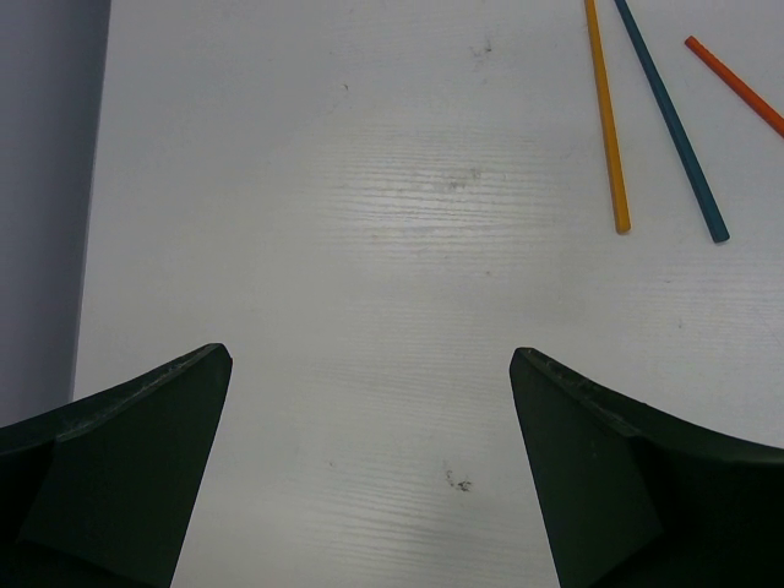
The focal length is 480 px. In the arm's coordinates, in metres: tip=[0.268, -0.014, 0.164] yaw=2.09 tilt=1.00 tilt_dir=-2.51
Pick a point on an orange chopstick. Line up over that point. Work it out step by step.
Orange chopstick: pixel (761, 107)
Spot straight below the gripper: (421, 355)
Offset right in the image: about 0.196 m
Offset up in the image: about 0.140 m
Image right, in the arm's axes = (cos(yaw), sin(yaw)) = (cos(2.09), sin(2.09)) = (-0.496, 0.868)
Image up, in the arm's axes = (-sin(yaw), cos(yaw)) = (-0.868, -0.496)
Move = offset right * image right + offset up * image up = 0.196 * (-0.496, 0.868) + 0.140 * (-0.868, -0.496) = (-0.219, 0.101) m
Target = tip + move = (0.268, -0.014) + (-0.219, 0.101) = (0.049, 0.087) m
Distance to move = sqrt((-0.219)^2 + 0.101^2) = 0.241 m
Lined up to begin with (within 0.02 m)? 0.241 >= 0.02, so no
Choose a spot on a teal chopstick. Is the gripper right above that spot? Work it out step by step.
Teal chopstick: pixel (706, 201)
Spot straight below the gripper: (421, 355)
Offset right in the image: about 0.165 m
Offset up in the image: about 0.088 m
Image right, in the arm's axes = (cos(yaw), sin(yaw)) = (cos(2.09), sin(2.09)) = (-0.496, 0.868)
Image up, in the arm's axes = (-sin(yaw), cos(yaw)) = (-0.868, -0.496)
Move = offset right * image right + offset up * image up = 0.165 * (-0.496, 0.868) + 0.088 * (-0.868, -0.496) = (-0.158, 0.100) m
Target = tip + move = (0.268, -0.014) + (-0.158, 0.100) = (0.110, 0.086) m
Distance to move = sqrt((-0.158)^2 + 0.100^2) = 0.187 m
Lined up (within 0.02 m)? 0.187 >= 0.02, so no
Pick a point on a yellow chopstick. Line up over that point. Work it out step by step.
Yellow chopstick: pixel (603, 86)
Spot straight below the gripper: (421, 355)
Offset right in the image: about 0.113 m
Offset up in the image: about 0.161 m
Image right, in the arm's axes = (cos(yaw), sin(yaw)) = (cos(2.09), sin(2.09)) = (-0.496, 0.868)
Image up, in the arm's axes = (-sin(yaw), cos(yaw)) = (-0.868, -0.496)
Move = offset right * image right + offset up * image up = 0.113 * (-0.496, 0.868) + 0.161 * (-0.868, -0.496) = (-0.196, 0.018) m
Target = tip + move = (0.268, -0.014) + (-0.196, 0.018) = (0.072, 0.004) m
Distance to move = sqrt((-0.196)^2 + 0.018^2) = 0.197 m
Lined up to begin with (within 0.02 m)? 0.197 >= 0.02, so no
